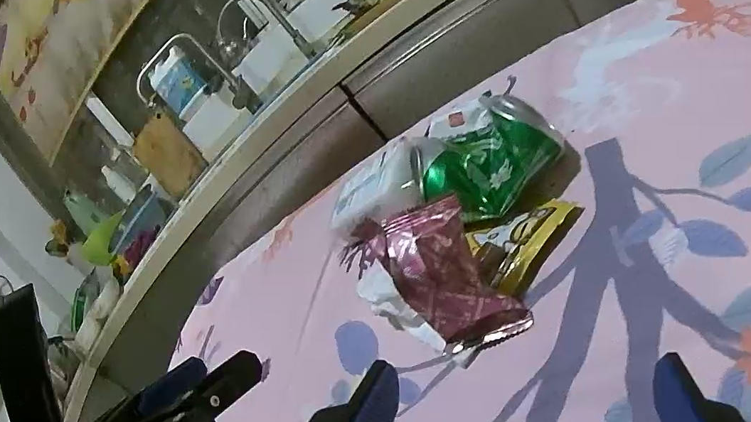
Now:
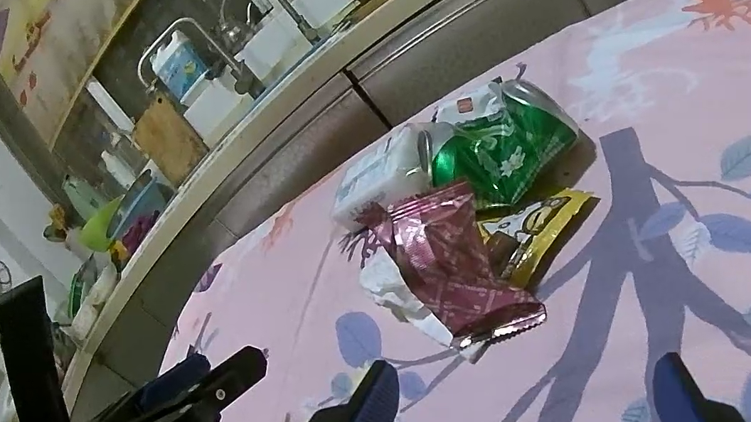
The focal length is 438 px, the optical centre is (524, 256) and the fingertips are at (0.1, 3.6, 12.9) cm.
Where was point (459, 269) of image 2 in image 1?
[449, 279]
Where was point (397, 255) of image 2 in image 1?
[390, 267]
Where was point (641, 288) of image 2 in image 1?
[622, 294]
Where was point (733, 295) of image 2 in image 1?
[710, 298]
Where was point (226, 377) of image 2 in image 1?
[222, 382]
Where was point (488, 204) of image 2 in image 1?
[477, 215]
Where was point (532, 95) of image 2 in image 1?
[518, 110]
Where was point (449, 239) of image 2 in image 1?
[439, 250]
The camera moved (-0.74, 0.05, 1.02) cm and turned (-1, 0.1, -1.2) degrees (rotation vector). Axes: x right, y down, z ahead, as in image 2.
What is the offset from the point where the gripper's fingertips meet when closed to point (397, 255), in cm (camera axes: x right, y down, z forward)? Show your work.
In image 1: (390, 267)
Lens distortion: small
Corrected for the turn = (390, 267) rotated by (1, -0.1, 1.2) degrees = (389, 257)
Parallax in x = 389 - 397 = -8 px, too small to triangulate
Depth: about 19.9 cm
Right of the camera: about -6.0 cm
Down from the camera: about 0.0 cm
Offset = (right, down, depth) - fingertips = (-6.0, 0.0, 19.9) - (0.1, 3.6, 12.9) = (-6.1, -3.6, 7.0) cm
Between the fingers? no
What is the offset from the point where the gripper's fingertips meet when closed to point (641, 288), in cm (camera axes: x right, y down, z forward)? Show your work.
In image 1: (622, 294)
Lens distortion: small
Corrected for the turn = (622, 294) rotated by (1, -0.1, 1.2) degrees = (620, 288)
Parallax in x = 620 - 641 = -21 px
Pixels from centre = 620 - 524 = 96 px
Depth = (focal length * move right - pixels from centre * move ahead) / parallax = (438 * (-0.74) - 96 * 1.02) / (-21) = (-324.12 - 97.92) / (-21) = -422.04 / (-21) = 20.1 cm
Right of the camera = (x - centre x) * depth / focal length = (641 - 524) * 20.1 / 438 = 5.4 cm
Down from the camera = (y - centre y) * depth / focal length = (288 - 256) * 20.1 / 438 = 1.5 cm
Offset = (right, down, depth) - fingertips = (5.4, 1.5, 20.1) - (0.1, 3.6, 12.9) = (5.3, -2.1, 7.2) cm
Between the fingers? no
